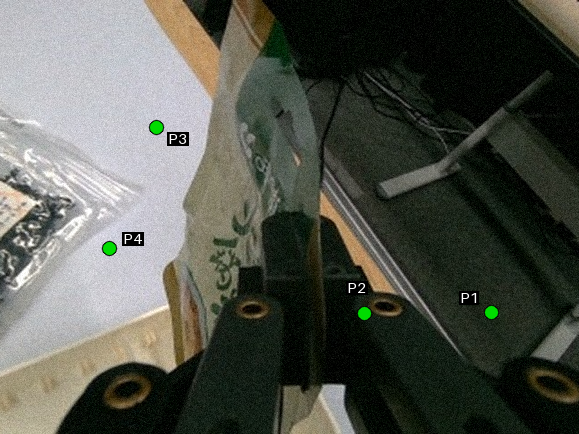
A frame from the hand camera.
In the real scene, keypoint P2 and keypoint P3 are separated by 402mm, point to point.
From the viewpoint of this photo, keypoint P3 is 421mm away.
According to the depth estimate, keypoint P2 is 70mm from the camera.
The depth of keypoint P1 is 1470mm.
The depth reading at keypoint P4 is 333mm.
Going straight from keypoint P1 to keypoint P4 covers 1473mm.
